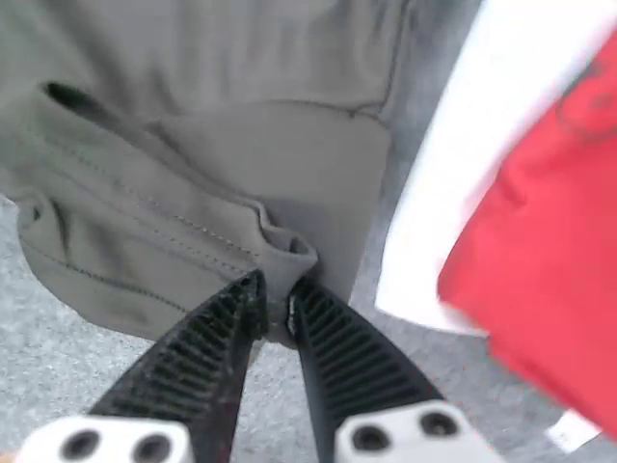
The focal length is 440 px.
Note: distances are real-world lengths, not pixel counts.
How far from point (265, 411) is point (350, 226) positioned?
11.1cm

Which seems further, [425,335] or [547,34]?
[425,335]

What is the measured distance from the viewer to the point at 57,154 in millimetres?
169

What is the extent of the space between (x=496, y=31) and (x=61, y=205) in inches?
7.08

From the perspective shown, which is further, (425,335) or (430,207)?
(425,335)

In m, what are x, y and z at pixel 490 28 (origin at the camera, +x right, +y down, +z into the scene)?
(0.068, -0.071, 0.159)

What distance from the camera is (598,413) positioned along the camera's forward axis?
16.4 cm

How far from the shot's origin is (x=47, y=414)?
0.221m

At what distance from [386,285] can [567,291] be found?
6.6 cm

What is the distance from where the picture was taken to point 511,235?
0.518 ft

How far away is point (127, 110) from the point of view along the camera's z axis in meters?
0.171

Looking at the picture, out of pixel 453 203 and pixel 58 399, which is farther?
pixel 58 399

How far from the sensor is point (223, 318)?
11.0 centimetres

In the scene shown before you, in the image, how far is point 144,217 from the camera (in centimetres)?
17.3

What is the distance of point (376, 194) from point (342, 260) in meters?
0.032

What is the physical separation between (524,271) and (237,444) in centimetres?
16.9

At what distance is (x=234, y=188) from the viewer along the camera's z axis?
0.179 metres

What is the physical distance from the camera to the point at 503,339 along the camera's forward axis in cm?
15.5

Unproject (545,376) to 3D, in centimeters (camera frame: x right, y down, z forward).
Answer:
(8.8, 5.5, 15.9)

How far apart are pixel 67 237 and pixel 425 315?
149mm

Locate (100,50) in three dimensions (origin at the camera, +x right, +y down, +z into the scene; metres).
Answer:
(-0.075, -0.065, 0.163)
